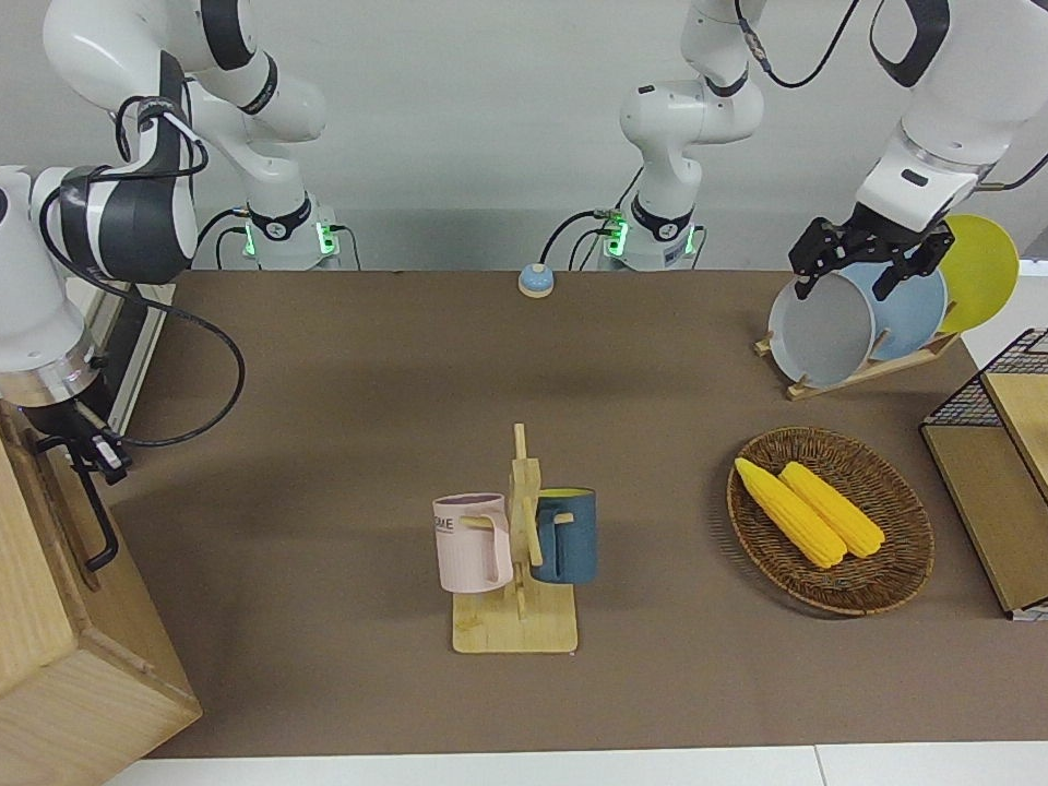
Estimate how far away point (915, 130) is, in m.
0.58
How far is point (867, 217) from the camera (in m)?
0.66
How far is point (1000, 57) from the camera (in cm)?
50.5
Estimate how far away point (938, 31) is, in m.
0.55
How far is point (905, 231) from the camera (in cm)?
64.4
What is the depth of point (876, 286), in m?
0.77
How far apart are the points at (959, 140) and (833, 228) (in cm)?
14.1
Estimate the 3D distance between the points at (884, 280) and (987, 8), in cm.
30.8
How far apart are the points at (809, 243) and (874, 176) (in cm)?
11.6
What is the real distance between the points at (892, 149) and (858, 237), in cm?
10.7
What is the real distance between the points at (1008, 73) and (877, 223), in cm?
16.6
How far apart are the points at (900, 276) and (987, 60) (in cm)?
26.6
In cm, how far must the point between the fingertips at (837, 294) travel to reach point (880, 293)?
4.5
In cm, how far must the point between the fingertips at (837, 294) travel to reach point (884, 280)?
4.9
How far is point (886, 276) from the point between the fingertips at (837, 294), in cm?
5.2
